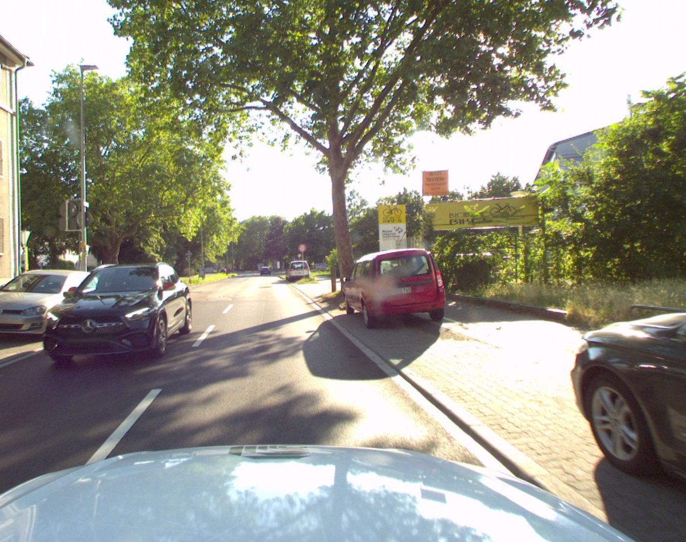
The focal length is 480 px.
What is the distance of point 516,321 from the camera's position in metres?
10.4

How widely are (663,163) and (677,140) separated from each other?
1292 mm

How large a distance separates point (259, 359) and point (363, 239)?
63499 mm

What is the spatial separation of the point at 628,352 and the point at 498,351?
416cm

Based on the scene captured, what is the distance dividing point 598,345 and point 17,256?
19.5 metres

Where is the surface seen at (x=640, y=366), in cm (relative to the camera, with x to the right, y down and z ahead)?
(176, 57, 331)

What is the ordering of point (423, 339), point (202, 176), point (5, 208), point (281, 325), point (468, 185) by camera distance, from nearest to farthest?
point (423, 339) < point (281, 325) < point (5, 208) < point (202, 176) < point (468, 185)

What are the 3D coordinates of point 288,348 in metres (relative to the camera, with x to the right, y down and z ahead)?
(-1.02, 1.33, 8.39)

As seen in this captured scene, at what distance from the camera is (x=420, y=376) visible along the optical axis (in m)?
6.26

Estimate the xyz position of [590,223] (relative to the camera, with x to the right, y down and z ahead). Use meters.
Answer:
(7.28, -1.44, 16.13)

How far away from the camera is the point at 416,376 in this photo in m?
6.24

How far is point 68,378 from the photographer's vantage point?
617 cm

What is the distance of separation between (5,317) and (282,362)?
20.2 ft

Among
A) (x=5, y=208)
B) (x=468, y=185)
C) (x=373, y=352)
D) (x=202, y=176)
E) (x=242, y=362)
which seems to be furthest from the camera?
(x=468, y=185)

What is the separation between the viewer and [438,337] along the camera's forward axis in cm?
923

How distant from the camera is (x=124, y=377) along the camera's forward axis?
20.3ft

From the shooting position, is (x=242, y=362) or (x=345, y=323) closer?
(x=242, y=362)

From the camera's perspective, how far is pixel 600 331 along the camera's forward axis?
151 inches

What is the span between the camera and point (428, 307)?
10510 mm

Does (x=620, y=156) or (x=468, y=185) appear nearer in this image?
(x=620, y=156)

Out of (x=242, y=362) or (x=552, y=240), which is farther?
(x=552, y=240)

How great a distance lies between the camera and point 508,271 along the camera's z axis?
22.4 m

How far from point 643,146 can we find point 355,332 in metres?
12.1
